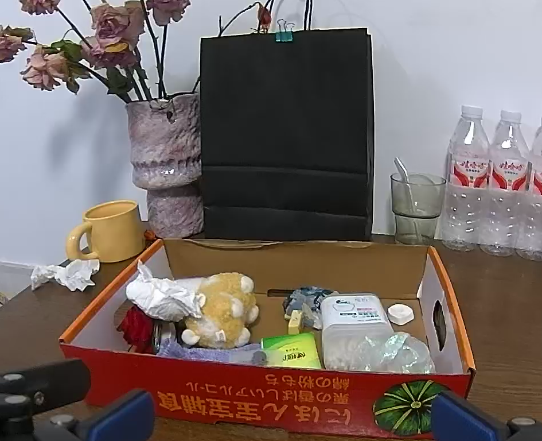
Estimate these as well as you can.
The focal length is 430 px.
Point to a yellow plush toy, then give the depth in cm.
x=222, y=313, 39 centimeters

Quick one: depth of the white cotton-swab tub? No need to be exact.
roughly 37 centimeters

